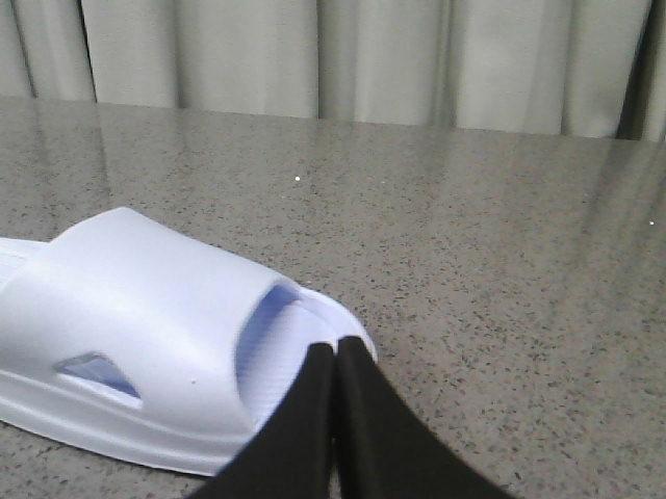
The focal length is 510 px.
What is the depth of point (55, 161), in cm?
42.8
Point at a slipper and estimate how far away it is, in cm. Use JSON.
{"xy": [153, 345], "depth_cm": 16.7}
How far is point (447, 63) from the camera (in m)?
0.591
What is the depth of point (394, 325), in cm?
25.5
